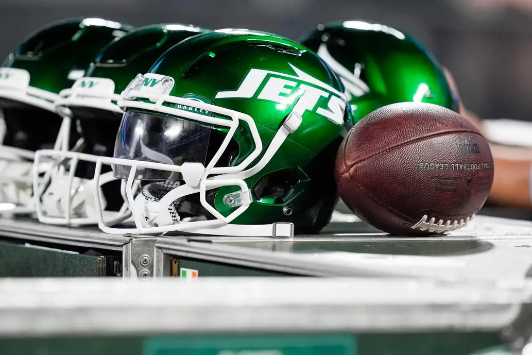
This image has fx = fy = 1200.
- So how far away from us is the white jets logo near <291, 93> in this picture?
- ~158.8 cm
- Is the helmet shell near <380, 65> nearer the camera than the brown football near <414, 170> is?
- No
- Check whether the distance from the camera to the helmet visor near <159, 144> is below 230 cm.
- Yes
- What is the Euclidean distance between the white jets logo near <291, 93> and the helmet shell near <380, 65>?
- ~29.5 cm
